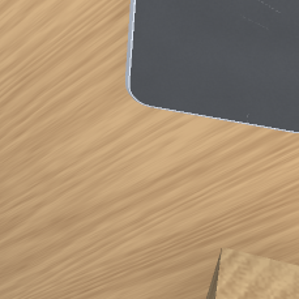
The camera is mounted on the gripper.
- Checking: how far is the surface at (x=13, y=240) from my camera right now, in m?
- Looks like 0.312 meters.
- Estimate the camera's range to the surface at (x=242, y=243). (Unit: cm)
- I'd say 28.3 centimeters.
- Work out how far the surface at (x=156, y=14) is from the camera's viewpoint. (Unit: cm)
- Maybe 20.8 centimeters.
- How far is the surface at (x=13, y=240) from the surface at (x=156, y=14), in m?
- ~0.150 meters
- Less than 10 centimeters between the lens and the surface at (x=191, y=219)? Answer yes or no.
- No
